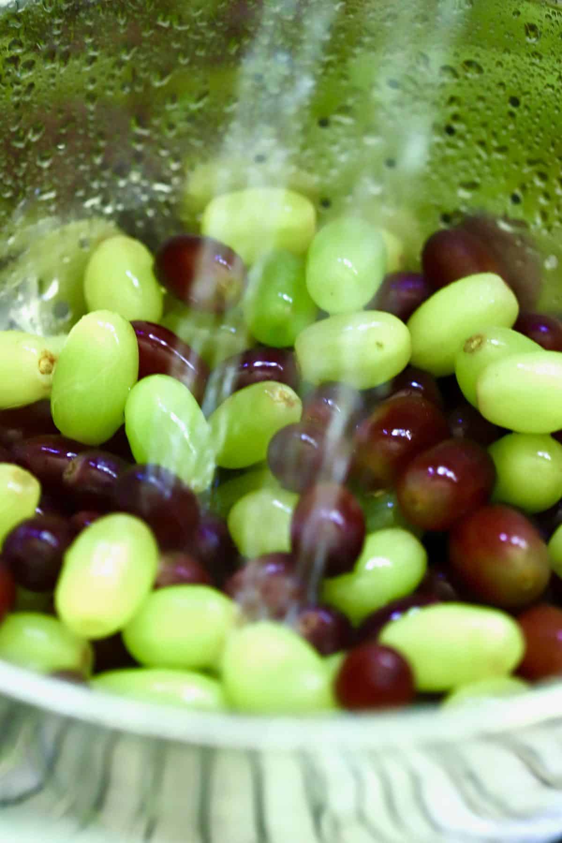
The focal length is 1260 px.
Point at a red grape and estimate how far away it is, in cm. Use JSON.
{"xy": [499, 556], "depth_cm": 24.2}
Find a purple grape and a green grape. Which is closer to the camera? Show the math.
Purple grape: pixel (158, 503), depth ≈ 24.5 cm
Green grape: pixel (456, 645), depth ≈ 21.9 cm
Comparison: 21.9 < 24.5
Answer: green grape
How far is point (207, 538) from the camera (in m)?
0.253
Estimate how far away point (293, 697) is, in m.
0.212
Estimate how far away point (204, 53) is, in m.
0.322
